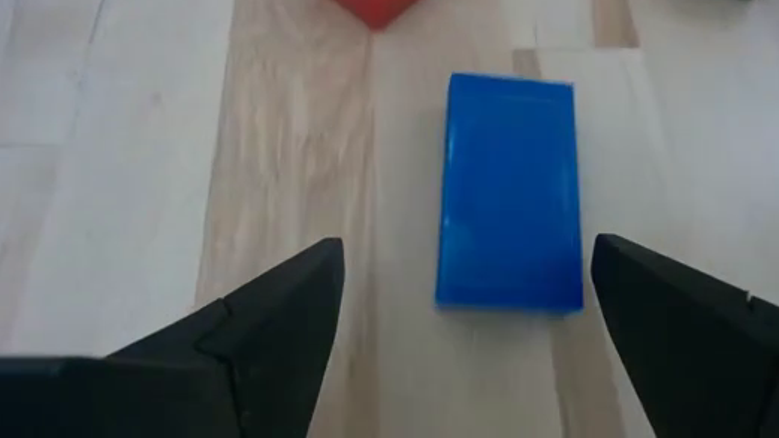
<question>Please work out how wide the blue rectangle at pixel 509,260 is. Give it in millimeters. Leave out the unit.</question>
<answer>35</answer>
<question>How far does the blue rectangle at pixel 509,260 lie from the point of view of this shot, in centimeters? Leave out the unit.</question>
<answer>11.9</answer>
